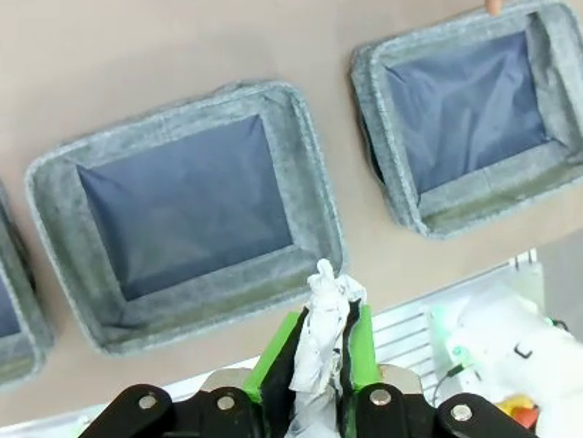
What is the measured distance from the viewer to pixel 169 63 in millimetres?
527

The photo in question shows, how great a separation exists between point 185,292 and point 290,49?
29.9cm

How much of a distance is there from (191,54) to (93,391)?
421 millimetres

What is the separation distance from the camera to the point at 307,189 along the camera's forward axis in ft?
1.849

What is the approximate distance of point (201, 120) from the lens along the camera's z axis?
0.536 meters

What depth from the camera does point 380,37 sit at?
568mm

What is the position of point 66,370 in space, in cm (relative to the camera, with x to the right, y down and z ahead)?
(-27.7, 18.7, 57.6)

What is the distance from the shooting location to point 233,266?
589mm

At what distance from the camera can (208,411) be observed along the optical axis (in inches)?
4.15

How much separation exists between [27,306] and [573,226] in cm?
72.8

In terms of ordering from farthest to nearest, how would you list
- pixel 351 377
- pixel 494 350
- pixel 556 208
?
pixel 494 350, pixel 556 208, pixel 351 377

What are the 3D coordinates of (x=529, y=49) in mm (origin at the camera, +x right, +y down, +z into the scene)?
(311, -220, 599)

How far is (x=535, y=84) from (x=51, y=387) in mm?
734

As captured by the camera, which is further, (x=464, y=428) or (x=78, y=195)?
(x=78, y=195)

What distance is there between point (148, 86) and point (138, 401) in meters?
0.473

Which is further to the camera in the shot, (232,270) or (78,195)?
(232,270)

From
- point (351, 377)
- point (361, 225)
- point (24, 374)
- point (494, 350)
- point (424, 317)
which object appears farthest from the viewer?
point (424, 317)

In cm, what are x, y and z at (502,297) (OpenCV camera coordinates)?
(35.7, 13.5, 81.8)

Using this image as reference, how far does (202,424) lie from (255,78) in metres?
0.489

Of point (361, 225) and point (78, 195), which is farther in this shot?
point (361, 225)

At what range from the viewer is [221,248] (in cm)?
58.0

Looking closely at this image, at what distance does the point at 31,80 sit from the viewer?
49.8cm

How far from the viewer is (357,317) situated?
14.3 cm
